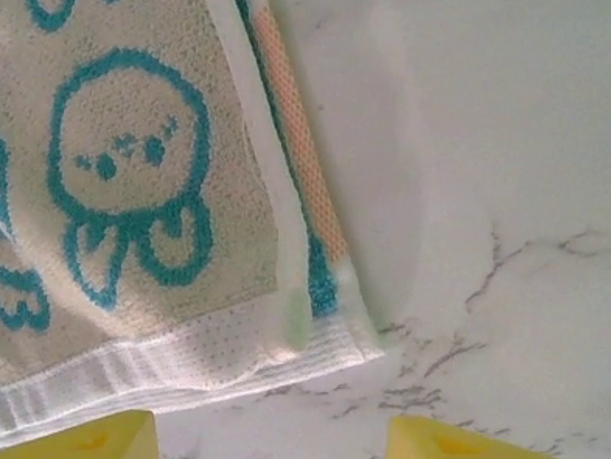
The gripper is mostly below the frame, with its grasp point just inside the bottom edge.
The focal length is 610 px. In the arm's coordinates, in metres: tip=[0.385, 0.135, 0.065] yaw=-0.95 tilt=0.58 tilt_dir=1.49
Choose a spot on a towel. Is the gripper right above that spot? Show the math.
Towel: at (53, 213)
Spot straight below the gripper: (375, 352)
Offset right in the picture ≈ -0.089 m
Offset up in the picture ≈ 0.030 m
Picture right, in the arm's axes = (cos(yaw), sin(yaw)) = (cos(-0.95), sin(-0.95)) = (0.582, -0.813)
Picture up, in the arm's axes = (-sin(yaw), cos(yaw)) = (0.813, 0.582)
Move = offset right × picture right + offset up × picture up = -0.089 × (0.582, -0.813) + 0.030 × (0.813, 0.582) = (-0.027, 0.090) m
Target = tip + move = (0.385, 0.135) + (-0.027, 0.090) = (0.358, 0.225) m
Distance to move = √((-0.027)² + 0.090²) = 0.094 m
Lined up (within 0.02 m)? 0.094 ≥ 0.02, so no
